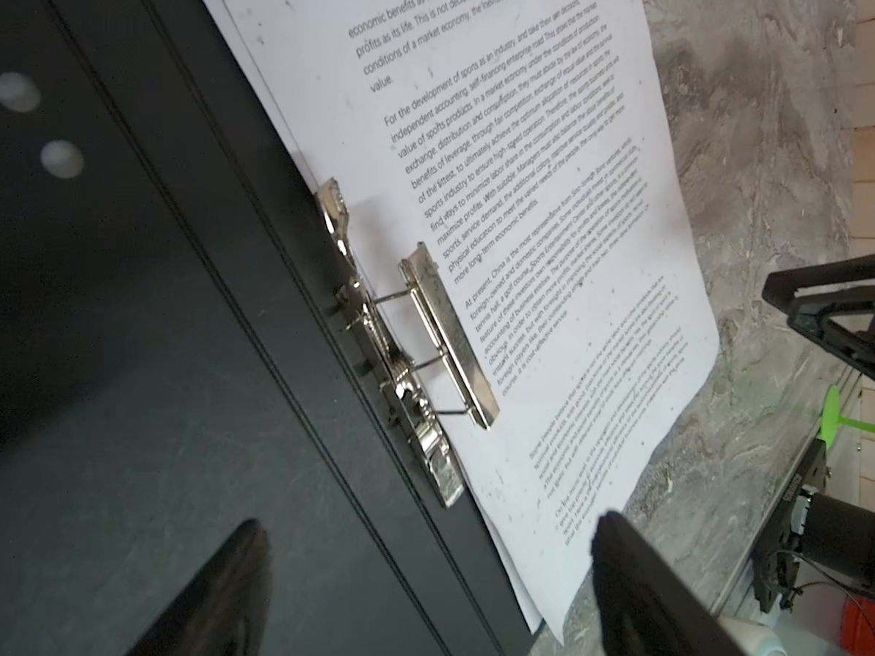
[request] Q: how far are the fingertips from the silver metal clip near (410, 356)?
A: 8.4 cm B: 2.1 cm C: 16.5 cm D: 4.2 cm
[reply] A: 8.4 cm
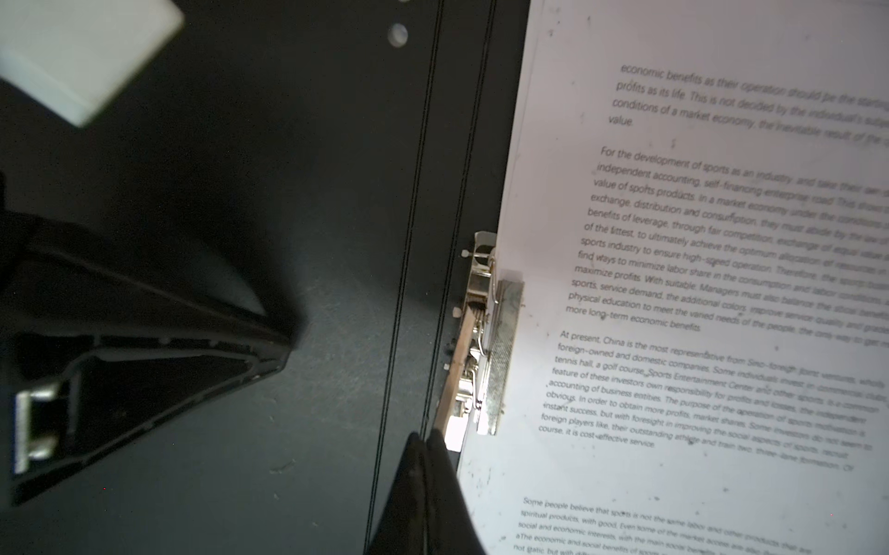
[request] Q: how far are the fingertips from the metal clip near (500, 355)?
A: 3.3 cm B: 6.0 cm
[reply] B: 6.0 cm
